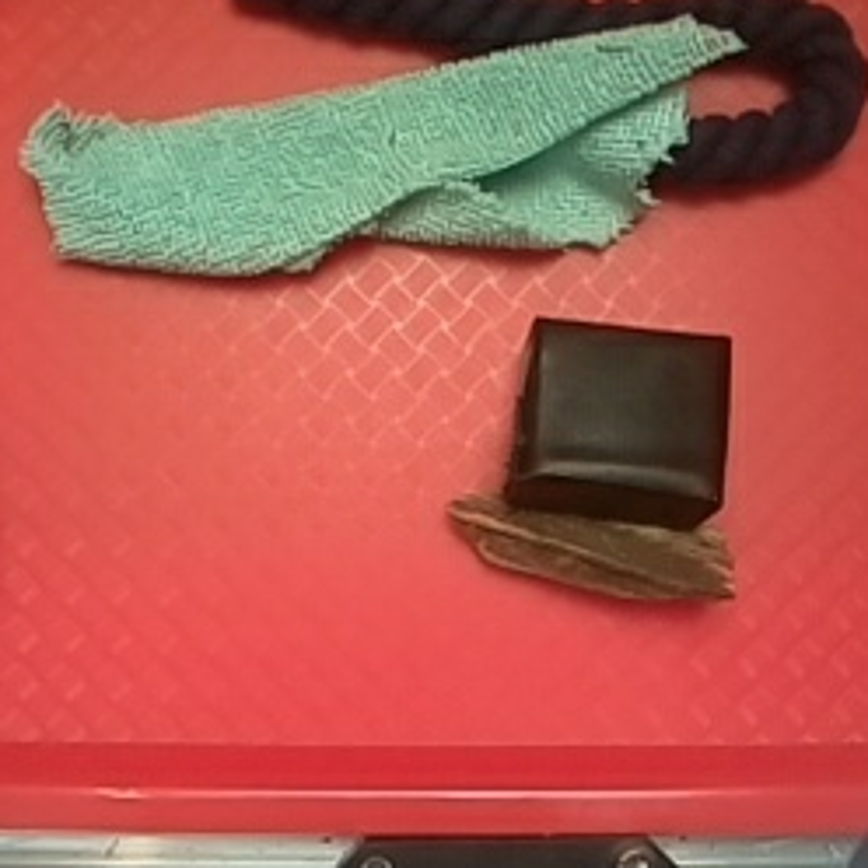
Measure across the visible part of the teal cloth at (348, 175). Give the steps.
Actual size ≈ 17.4 cm
Edges: (45, 220), (686, 126)
Size in pixels = sqrt((686 - 45)^2 + (220 - 126)^2) = 648 px
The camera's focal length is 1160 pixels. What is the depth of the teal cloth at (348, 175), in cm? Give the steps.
Distance from the camera = focal length * actual size / size in pixels = 1160 * 17.4 / 648 = 31.1 cm
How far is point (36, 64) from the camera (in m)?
0.322
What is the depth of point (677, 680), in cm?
30.7
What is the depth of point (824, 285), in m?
0.316
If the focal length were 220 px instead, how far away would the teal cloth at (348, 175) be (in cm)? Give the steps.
Distance from the camera = focal length * actual size / size in pixels = 220 * 17.4 / 648 = 5.9 cm
